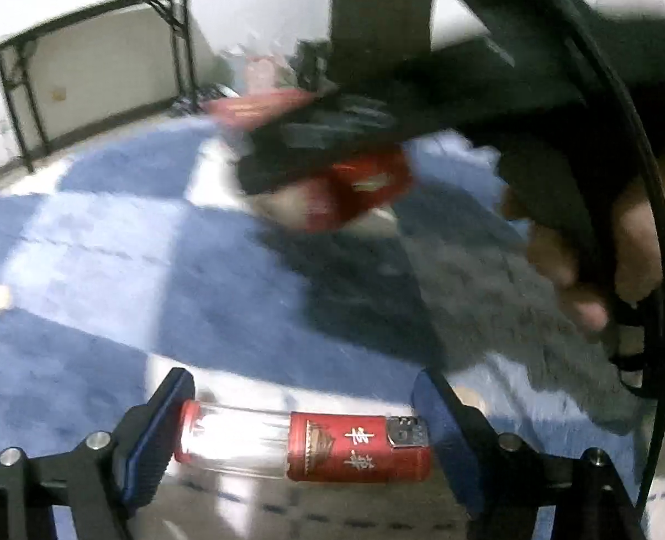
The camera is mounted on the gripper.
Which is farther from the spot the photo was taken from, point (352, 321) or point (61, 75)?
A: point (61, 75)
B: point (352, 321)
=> A
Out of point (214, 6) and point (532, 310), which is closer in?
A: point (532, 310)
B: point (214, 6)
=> A
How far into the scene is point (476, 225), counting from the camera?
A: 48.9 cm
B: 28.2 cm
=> B
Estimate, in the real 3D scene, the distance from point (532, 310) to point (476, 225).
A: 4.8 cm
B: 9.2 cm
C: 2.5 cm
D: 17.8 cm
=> B
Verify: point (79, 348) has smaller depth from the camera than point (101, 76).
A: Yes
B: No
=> A
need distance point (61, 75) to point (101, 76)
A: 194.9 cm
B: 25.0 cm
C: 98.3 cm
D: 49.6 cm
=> B
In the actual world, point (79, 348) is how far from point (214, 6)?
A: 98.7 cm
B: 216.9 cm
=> B
